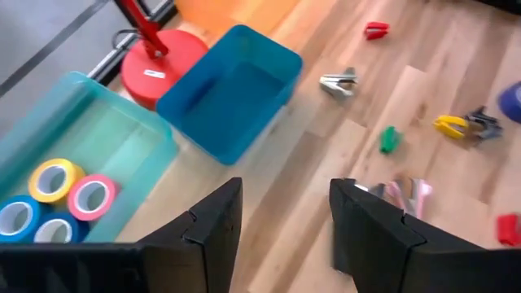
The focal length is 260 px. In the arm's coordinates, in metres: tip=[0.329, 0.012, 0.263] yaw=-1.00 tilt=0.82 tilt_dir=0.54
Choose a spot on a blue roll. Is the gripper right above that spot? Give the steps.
Blue roll: at (22, 212)
Spot straight below the gripper: (263, 253)
Error right in the image ≈ -0.319 m
Error up in the image ≈ 0.048 m
Image right, in the arm's axes = (cos(yaw), sin(yaw)) = (cos(-1.00), sin(-1.00)) = (0.540, -0.841)
Image up, in the arm's axes = (-sin(yaw), cos(yaw)) = (0.841, 0.540)
Move = error right · image right + error up · image up = -0.319 · (0.540, -0.841) + 0.048 · (0.841, 0.540) = (-0.132, 0.294) m
New position = tip + move = (0.329, 0.012) + (-0.132, 0.294) = (0.197, 0.306) m
Distance to move = √((-0.132)² + 0.294²) = 0.322 m
Lined up (within 0.02 m)? 0.322 ≥ 0.02, so no
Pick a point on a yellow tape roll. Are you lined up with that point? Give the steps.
Yellow tape roll: at (57, 174)
Spot straight below the gripper: (263, 253)
Error right in the image ≈ -0.298 m
Error up in the image ≈ 0.104 m
Image right, in the arm's axes = (cos(yaw), sin(yaw)) = (cos(-1.00), sin(-1.00)) = (0.540, -0.841)
Image up, in the arm's axes = (-sin(yaw), cos(yaw)) = (0.841, 0.540)
Move = error right · image right + error up · image up = -0.298 · (0.540, -0.841) + 0.104 · (0.841, 0.540) = (-0.073, 0.307) m
New position = tip + move = (0.329, 0.012) + (-0.073, 0.307) = (0.256, 0.319) m
Distance to move = √((-0.073)² + 0.307²) = 0.316 m
Lined up (within 0.02 m)? 0.316 ≥ 0.02, so no
